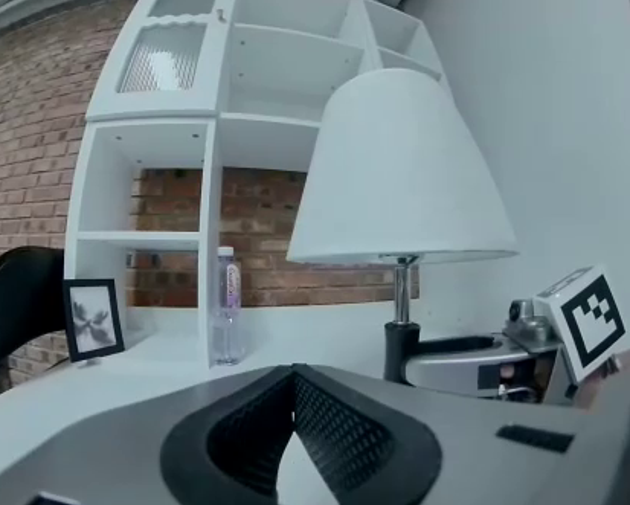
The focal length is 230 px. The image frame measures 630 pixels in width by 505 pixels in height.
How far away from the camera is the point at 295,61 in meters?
0.576

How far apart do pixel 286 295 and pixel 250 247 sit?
0.618 ft

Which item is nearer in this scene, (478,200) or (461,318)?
(478,200)

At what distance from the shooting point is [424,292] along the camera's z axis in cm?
79.8

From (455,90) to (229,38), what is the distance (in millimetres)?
1037

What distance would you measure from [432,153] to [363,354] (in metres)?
0.494

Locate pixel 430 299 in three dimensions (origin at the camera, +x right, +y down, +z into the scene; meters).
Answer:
(0.406, 0.165, 0.769)

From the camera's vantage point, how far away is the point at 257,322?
0.617 metres

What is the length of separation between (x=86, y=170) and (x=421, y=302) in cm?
102.7

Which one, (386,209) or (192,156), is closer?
(386,209)

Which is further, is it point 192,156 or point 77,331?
point 192,156

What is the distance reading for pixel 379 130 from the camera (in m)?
0.152

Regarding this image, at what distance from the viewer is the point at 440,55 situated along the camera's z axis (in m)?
0.933

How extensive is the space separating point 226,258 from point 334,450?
39.0cm

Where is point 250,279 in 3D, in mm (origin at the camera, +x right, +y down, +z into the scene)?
(-198, 87, 694)

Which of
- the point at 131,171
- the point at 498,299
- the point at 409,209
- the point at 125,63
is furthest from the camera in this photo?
the point at 498,299

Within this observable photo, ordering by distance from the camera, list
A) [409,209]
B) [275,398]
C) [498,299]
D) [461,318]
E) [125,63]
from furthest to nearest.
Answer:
[498,299] > [461,318] > [125,63] > [409,209] > [275,398]

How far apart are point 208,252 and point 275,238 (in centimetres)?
34.7

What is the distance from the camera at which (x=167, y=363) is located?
1.174 feet

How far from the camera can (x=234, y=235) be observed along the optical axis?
0.685m

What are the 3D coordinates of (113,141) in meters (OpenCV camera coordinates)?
(-0.450, -0.255, 0.374)

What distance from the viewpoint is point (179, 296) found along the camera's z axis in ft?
2.023

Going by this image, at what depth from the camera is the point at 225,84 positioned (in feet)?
1.558
